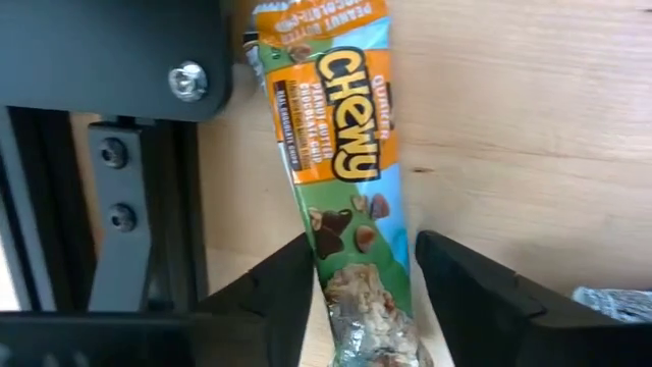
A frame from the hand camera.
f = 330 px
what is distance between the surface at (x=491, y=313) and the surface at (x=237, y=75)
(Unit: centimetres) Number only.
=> 8.5
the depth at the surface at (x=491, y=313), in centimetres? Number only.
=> 6.3
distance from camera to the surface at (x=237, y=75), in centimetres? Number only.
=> 9.3
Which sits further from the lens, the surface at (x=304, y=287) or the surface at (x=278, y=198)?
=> surface at (x=278, y=198)
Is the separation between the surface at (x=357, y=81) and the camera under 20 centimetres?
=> yep
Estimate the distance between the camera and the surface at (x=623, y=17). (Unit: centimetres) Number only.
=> 7.6
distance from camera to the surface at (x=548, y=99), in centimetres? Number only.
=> 8.4
